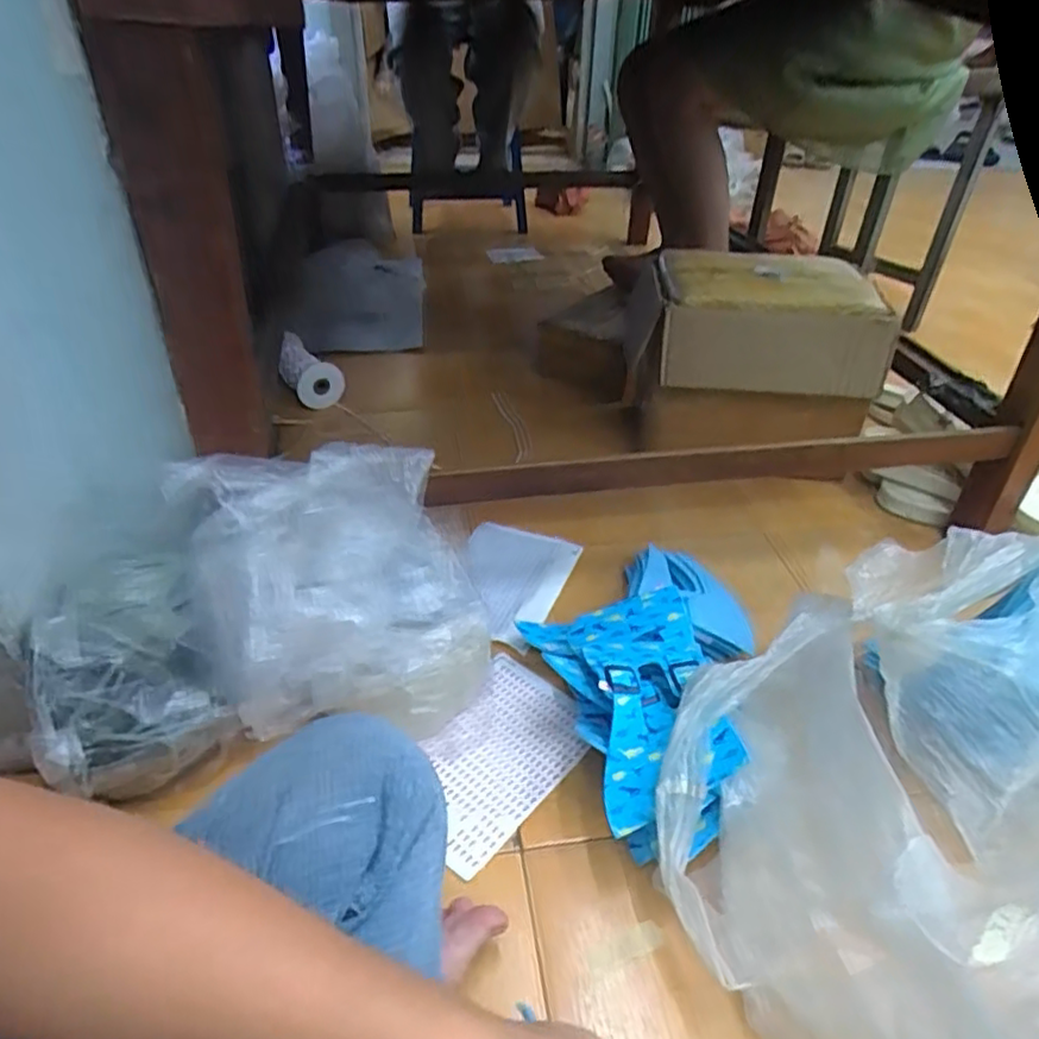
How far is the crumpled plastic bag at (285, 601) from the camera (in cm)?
63.4
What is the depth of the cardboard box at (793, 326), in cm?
101.7
